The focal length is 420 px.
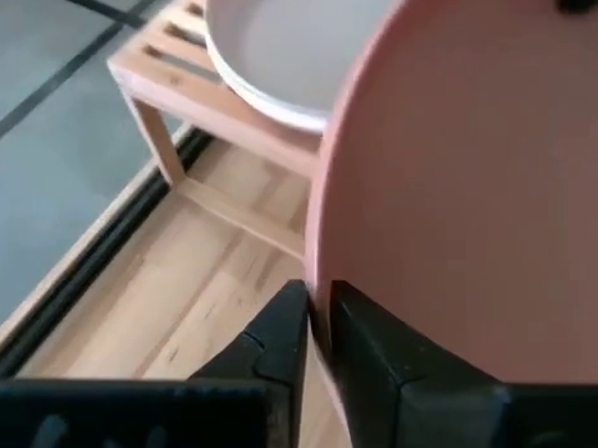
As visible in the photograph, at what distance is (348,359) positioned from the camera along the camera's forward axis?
0.083m

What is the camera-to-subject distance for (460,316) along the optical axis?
129mm

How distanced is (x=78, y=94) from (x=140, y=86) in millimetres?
1642

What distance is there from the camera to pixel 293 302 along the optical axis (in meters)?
0.089

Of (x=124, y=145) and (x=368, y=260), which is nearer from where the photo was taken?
(x=368, y=260)

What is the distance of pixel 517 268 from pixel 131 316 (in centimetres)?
32.9

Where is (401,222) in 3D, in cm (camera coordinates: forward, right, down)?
(12.0, 2.9, 0.0)

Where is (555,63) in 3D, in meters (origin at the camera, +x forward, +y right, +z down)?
(0.134, 0.082, -0.051)

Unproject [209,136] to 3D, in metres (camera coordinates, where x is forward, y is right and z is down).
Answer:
(0.457, -0.100, -0.097)

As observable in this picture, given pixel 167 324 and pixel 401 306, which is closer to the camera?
pixel 401 306

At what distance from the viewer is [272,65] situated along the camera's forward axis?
0.279 m

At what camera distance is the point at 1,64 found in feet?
5.744

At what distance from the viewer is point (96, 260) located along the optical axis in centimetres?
38.0

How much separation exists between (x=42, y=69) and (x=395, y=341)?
211.7 cm

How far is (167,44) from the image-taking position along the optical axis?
0.956 feet

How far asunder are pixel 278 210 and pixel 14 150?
1.548 metres

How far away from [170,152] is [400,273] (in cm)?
31.6

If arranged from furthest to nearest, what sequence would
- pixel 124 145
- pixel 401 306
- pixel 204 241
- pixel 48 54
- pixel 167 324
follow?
pixel 48 54 → pixel 124 145 → pixel 204 241 → pixel 167 324 → pixel 401 306

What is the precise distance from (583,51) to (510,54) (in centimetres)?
3.0

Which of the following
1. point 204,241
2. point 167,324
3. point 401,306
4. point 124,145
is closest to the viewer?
point 401,306

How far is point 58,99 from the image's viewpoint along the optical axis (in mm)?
1648

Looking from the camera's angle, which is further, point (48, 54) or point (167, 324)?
point (48, 54)

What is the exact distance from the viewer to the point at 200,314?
370mm
